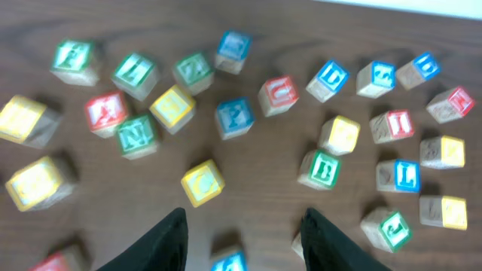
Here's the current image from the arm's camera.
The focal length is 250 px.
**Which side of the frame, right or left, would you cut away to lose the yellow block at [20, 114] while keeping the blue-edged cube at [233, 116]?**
Left

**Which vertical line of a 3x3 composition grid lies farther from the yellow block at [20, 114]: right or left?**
Right

